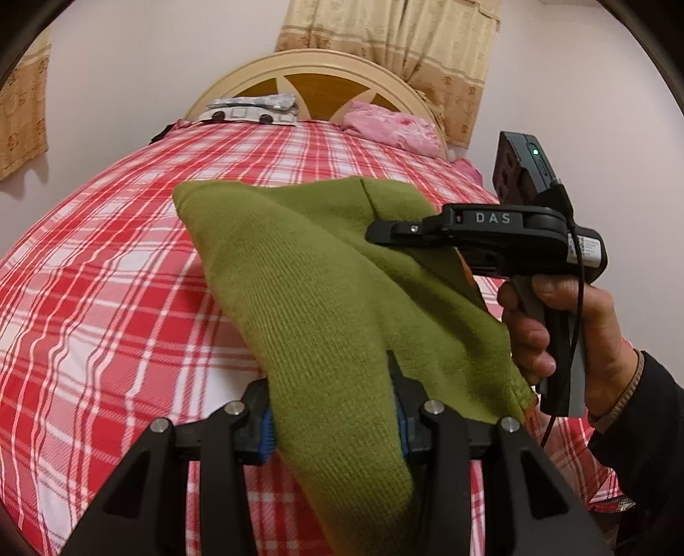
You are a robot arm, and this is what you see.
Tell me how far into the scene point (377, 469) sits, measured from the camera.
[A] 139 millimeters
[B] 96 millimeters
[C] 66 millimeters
C
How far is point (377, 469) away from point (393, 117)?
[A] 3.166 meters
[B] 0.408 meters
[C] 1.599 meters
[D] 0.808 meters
C
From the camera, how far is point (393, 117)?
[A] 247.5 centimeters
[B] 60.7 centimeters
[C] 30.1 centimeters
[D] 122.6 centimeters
D
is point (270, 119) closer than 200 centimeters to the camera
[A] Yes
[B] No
A
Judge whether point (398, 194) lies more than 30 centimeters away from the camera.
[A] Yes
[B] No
B
